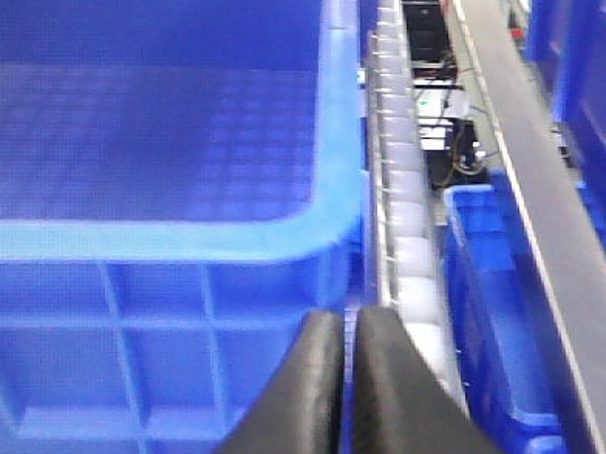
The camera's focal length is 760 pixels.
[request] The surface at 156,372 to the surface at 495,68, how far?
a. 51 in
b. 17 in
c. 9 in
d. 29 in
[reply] b.
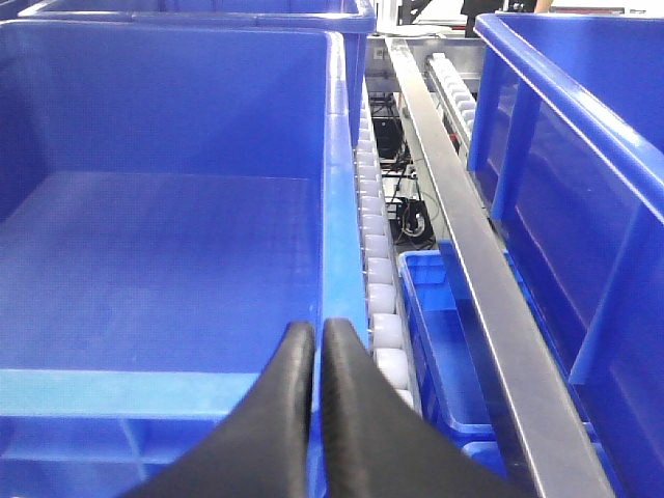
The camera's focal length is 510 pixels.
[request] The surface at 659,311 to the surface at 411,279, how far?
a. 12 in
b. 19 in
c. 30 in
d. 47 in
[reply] c.
